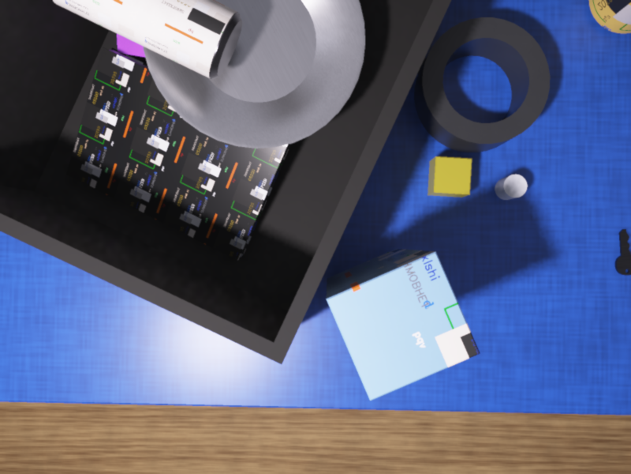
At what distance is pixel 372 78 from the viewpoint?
547mm

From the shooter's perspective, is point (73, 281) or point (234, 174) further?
point (73, 281)

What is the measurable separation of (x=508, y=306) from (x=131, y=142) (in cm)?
38.7

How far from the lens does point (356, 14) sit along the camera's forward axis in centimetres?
47.7

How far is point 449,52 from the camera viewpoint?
500mm

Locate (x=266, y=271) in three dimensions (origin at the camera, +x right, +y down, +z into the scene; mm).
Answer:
(-48, 33, 547)

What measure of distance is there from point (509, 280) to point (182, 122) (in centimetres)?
34.0

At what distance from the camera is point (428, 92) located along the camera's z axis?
500 mm

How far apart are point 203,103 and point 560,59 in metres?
0.34

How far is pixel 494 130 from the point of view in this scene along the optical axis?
499 mm

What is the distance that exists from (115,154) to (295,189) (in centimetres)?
17.0

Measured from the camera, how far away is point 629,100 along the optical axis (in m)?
0.54

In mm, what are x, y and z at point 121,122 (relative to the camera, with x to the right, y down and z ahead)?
(-176, -104, 510)

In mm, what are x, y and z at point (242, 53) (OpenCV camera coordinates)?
(-62, -155, 478)

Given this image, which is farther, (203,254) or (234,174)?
(203,254)

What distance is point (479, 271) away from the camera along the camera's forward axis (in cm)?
54.5

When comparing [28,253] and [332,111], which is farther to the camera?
[28,253]

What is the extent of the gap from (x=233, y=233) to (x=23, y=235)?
0.18 metres

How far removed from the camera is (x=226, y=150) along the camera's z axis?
499 mm

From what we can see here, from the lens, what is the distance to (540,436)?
4.203ft

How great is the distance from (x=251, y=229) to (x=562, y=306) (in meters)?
0.31
